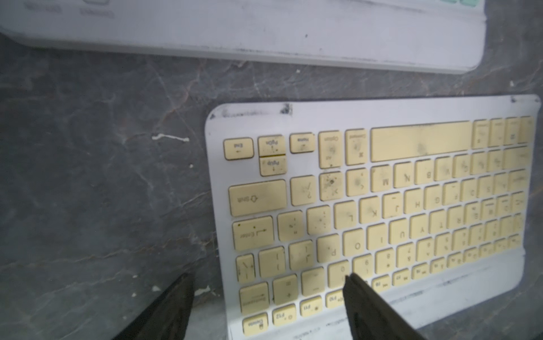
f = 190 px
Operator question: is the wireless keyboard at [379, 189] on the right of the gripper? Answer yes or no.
Yes
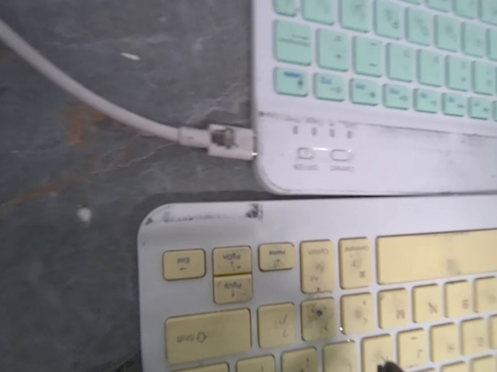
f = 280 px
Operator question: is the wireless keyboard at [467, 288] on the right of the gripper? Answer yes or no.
Yes
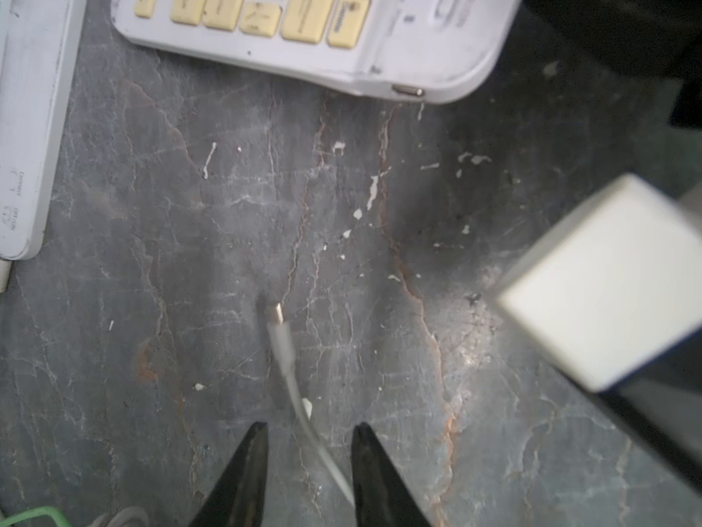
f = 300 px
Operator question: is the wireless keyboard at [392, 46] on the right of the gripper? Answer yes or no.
Yes
